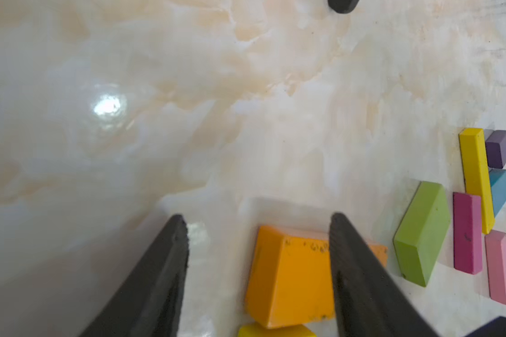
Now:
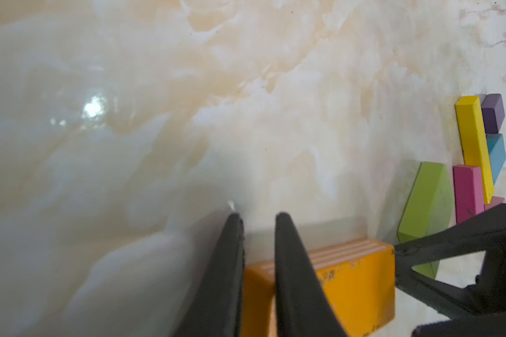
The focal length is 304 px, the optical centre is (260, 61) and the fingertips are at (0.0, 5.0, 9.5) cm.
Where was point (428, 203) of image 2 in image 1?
[424, 218]
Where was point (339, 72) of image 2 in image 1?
[349, 87]
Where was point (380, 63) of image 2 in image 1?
[386, 85]
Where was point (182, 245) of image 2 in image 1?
[216, 201]
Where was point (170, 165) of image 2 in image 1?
[213, 138]
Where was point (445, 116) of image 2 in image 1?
[448, 143]
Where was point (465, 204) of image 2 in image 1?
[462, 229]
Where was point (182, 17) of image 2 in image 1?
[230, 28]
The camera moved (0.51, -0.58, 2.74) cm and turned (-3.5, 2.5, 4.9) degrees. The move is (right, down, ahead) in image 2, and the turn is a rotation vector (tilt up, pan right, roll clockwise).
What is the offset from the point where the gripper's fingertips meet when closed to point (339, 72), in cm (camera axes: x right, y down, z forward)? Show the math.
In image 1: (349, 87)
Lens distortion: small
Corrected for the turn = (349, 87) rotated by (3.5, -2.5, -4.9) degrees = (336, 61)
Shift in y = 61 - 72 = -11 px
Pixels from centre = 61 - 61 = 0 px
Depth = (focal length × move down - pixels from centre × move ahead) / shift = (304 × (-0.58) - 0 × 2.74) / (-11) = (-176.32 - 0) / (-11) = -176.32 / (-11) = 16.0 cm
Right of the camera = (x - centre x) × depth / focal length = (339 - 260) × 16.0 / 304 = 4.2 cm
Down from the camera = (y - centre y) × depth / focal length = (72 - 61) × 16.0 / 304 = 0.6 cm
From the fingertips = (right, down, depth) - fingertips = (4.2, 0.6, 16.0) - (0.0, 5.0, 9.5) = (4.2, -4.4, 6.5) cm
Between the fingers? no
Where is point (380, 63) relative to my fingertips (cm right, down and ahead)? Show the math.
In image 1: (386, 85)
Lens distortion: small
Corrected for the turn = (386, 85) rotated by (3.5, -2.5, -4.9) degrees = (371, 56)
Shift in x = 371 - 380 = -9 px, too small to triangulate
Depth by eye ≈ 18.6 cm
Right of the camera = (x - centre x) × depth / focal length = (380 - 260) × 18.6 / 304 = 7.3 cm
Down from the camera = (y - centre y) × depth / focal length = (63 - 61) × 18.6 / 304 = 0.1 cm
From the fingertips = (right, down, depth) - fingertips = (7.3, 0.1, 18.6) - (0.0, 5.0, 9.5) = (7.3, -4.9, 9.1) cm
Between the fingers? no
